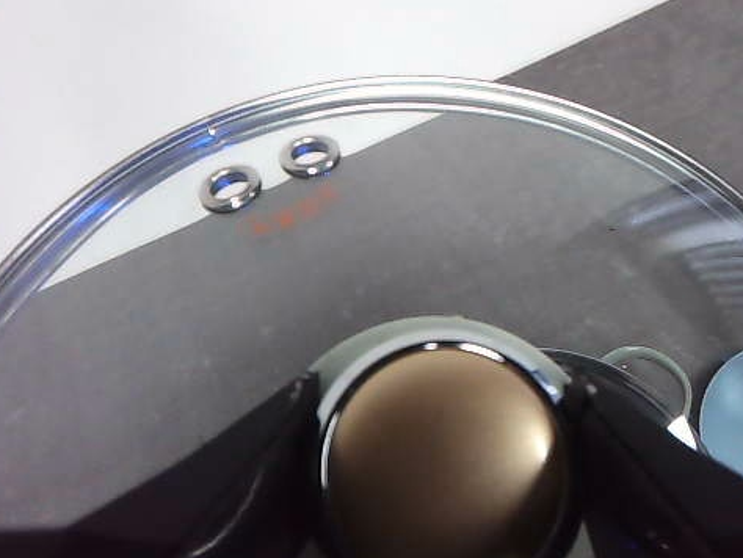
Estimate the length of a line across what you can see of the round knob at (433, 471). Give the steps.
Actual size ≈ 3.7 cm
Endpoints: (328, 471), (568, 471)
Apparent size = 568 - 328 = 240 px
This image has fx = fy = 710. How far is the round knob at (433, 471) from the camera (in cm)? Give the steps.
Distance = focal length · actual size / apparent size = 710 · 3.7 / 240 = 10.9 cm
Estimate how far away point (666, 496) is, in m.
0.085
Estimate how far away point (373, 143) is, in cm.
89.3
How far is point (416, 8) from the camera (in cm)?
78.4
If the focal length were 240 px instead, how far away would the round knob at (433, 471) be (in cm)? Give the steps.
Distance = focal length · actual size / apparent size = 240 · 3.7 / 240 = 3.7 cm
